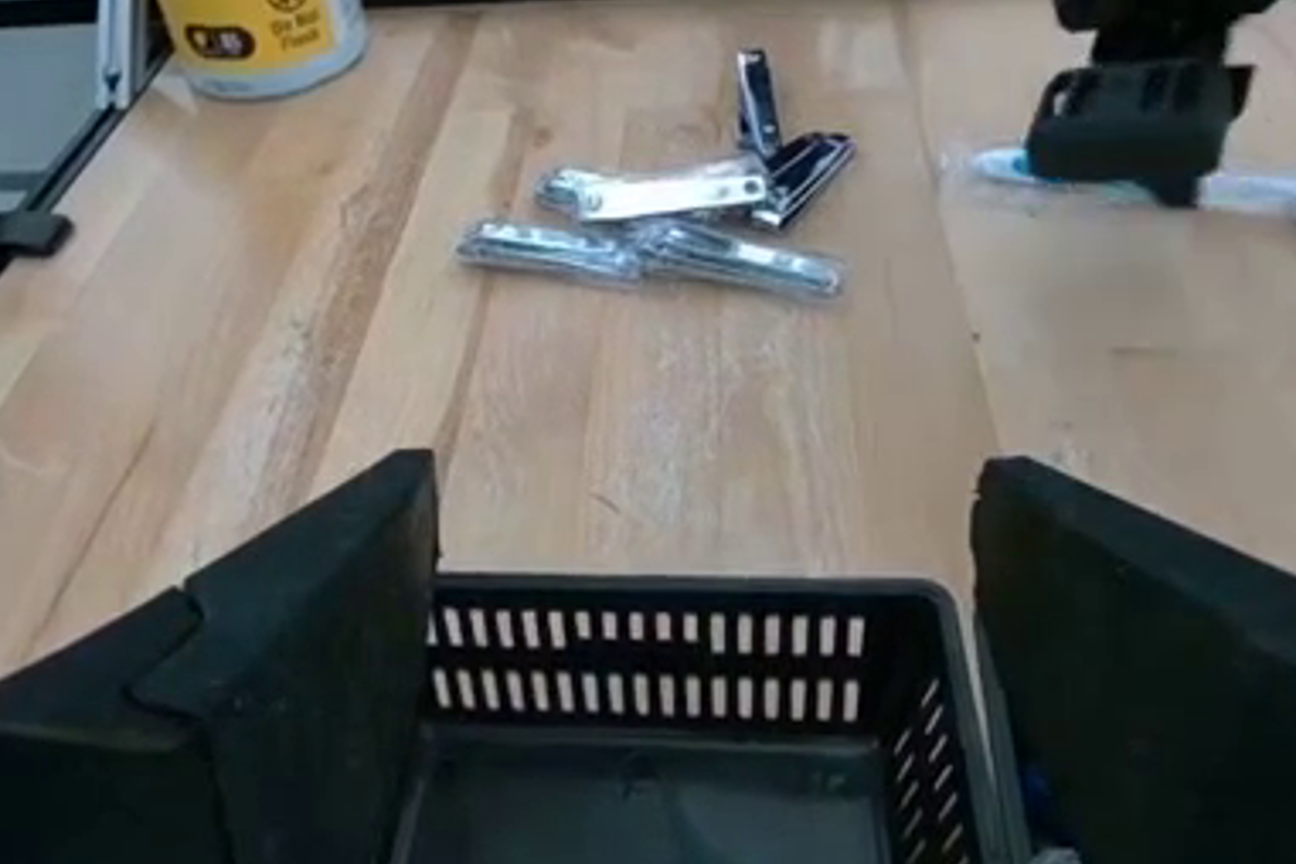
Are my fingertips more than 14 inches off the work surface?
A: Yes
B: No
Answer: B: No
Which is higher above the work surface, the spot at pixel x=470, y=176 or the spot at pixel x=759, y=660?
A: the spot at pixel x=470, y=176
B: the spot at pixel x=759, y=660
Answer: B: the spot at pixel x=759, y=660
